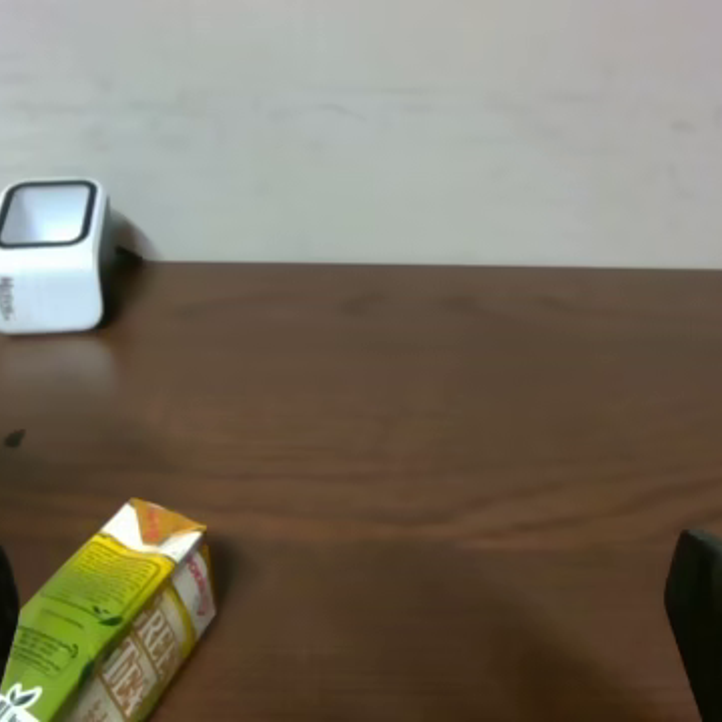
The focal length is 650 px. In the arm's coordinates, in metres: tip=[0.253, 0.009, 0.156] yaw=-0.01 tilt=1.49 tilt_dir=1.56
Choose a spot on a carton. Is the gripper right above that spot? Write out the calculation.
Carton: pixel (105, 614)
Spot straight below the gripper: below the picture
Error right in the picture ≈ -0.076 m
Error up in the picture ≈ 0.079 m
Picture right, in the arm's axes = (cos(yaw), sin(yaw)) = (cos(-0.01), sin(-0.01)) = (1.000, -0.010)
Picture up, in the arm's axes = (-sin(yaw), cos(yaw)) = (0.010, 1.000)
Move = error right × picture right + error up × picture up = -0.076 × (1.000, -0.010) + 0.079 × (0.010, 1.000) = (-0.075, 0.080) m
Target = tip + move = (0.253, 0.009) + (-0.075, 0.080) = (0.178, 0.089) m
Length of the move = √((-0.075)² + 0.080²) = 0.110 m
Lined up (within 0.02 m)? 0.110 ≥ 0.02, so no
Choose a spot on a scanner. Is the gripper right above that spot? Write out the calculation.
Scanner: pixel (47, 255)
Spot straight below the gripper: below the picture
Error right in the picture ≈ -0.208 m
Error up in the picture ≈ 0.379 m
Picture right, in the arm's axes = (cos(yaw), sin(yaw)) = (cos(-0.01), sin(-0.01)) = (1.000, -0.010)
Picture up, in the arm's axes = (-sin(yaw), cos(yaw)) = (0.010, 1.000)
Move = error right × picture right + error up × picture up = -0.208 × (1.000, -0.010) + 0.379 × (0.010, 1.000) = (-0.204, 0.381) m
Target = tip + move = (0.253, 0.009) + (-0.204, 0.381) = (0.049, 0.390) m
Length of the move = √((-0.204)² + 0.381²) = 0.432 m
Lined up (within 0.02 m)? 0.432 ≥ 0.02, so no
